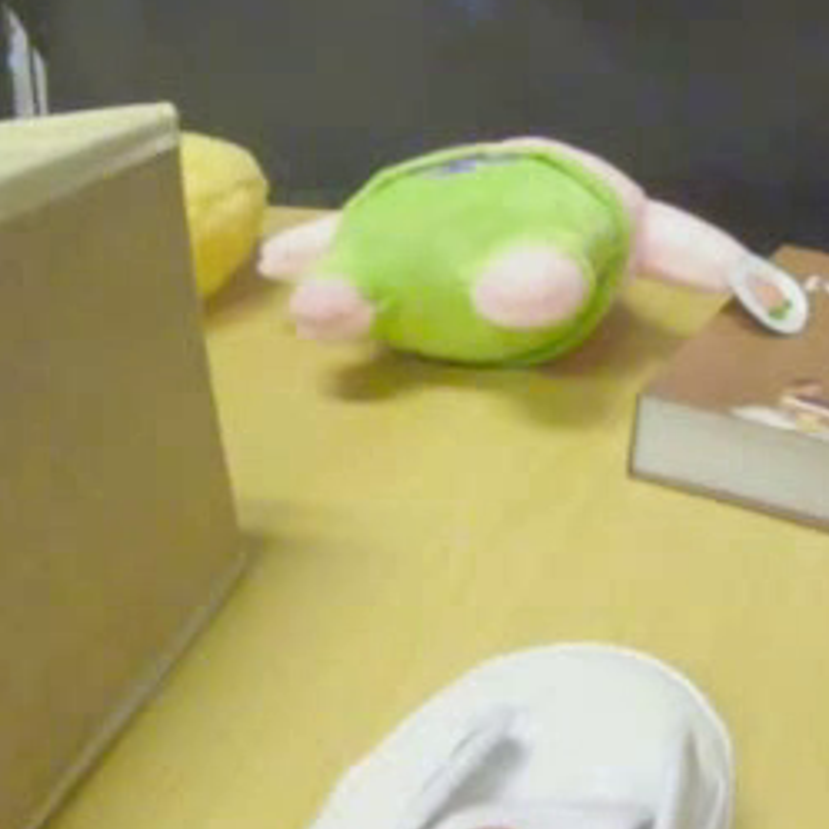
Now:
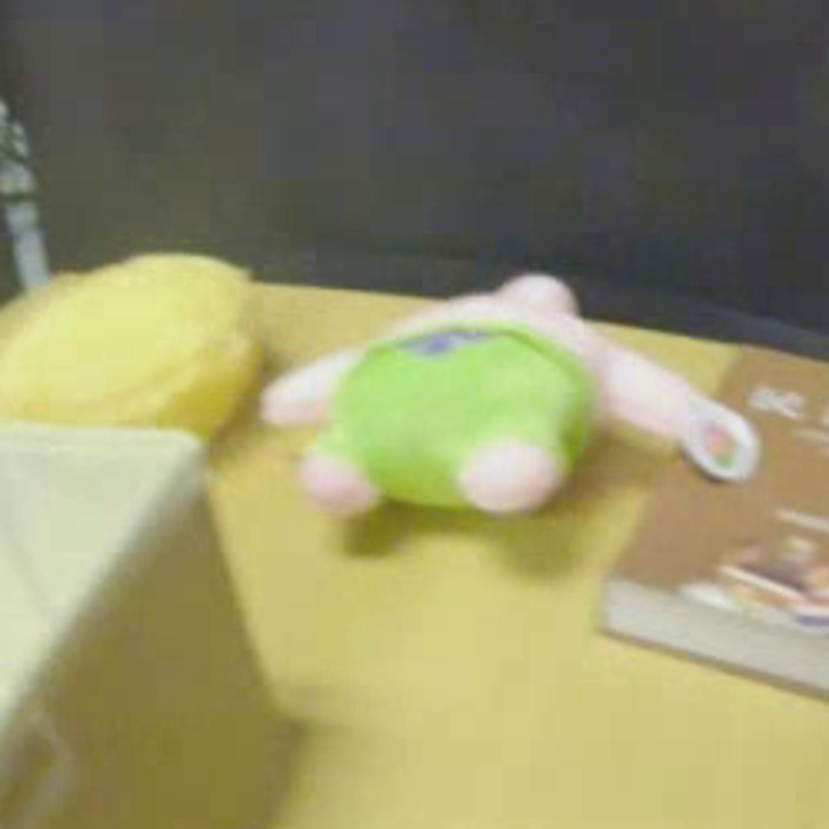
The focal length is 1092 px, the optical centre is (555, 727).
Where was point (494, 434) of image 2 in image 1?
[514, 245]
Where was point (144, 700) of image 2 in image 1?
[54, 363]
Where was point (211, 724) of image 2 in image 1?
[145, 442]
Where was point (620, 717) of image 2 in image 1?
[658, 549]
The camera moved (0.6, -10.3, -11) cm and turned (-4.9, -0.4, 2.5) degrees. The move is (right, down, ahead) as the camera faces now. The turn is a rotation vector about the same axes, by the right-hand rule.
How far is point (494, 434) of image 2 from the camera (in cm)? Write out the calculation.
Same point in image 1: (514, 245)
Lens distortion: too large to triangulate
Depth by eye ≈ 49.9 cm
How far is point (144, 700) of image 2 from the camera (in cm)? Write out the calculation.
Same point in image 1: (54, 363)
Lens distortion: too large to triangulate
Depth by eye ≈ 33.0 cm
